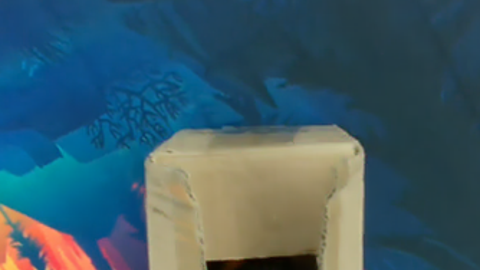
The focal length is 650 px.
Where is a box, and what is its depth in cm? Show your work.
Pixel: (255, 188)
Endpoints: (149, 257), (360, 251)
Span in the image = √((360 - 149)² + (257 - 251)²) = 211 px
Physical span ≈ 10.5 cm
Distance from the camera = focal length × physical span / span in the image = 650 × 10.5 / 211 = 32.3 cm
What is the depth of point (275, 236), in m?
0.33
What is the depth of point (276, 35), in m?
0.45
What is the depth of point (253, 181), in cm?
31.7
